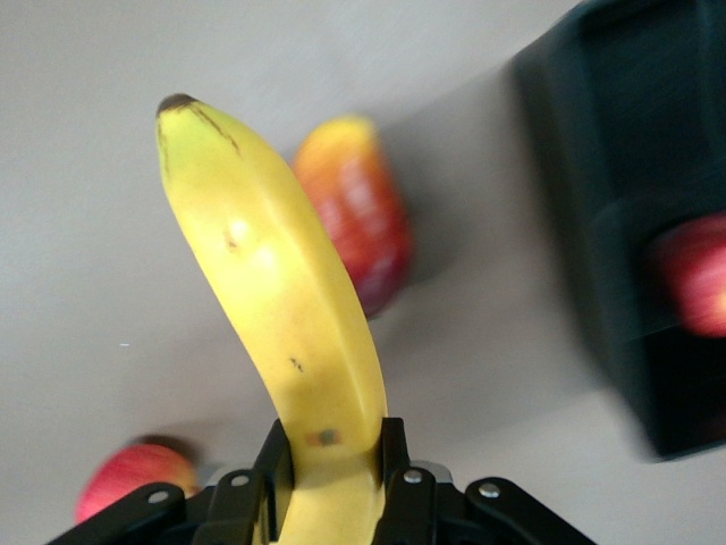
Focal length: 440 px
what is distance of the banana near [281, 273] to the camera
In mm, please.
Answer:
119 millimeters
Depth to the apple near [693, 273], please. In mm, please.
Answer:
258 millimeters
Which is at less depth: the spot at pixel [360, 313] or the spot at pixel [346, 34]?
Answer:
the spot at pixel [360, 313]
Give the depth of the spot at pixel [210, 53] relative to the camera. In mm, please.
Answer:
257 millimeters
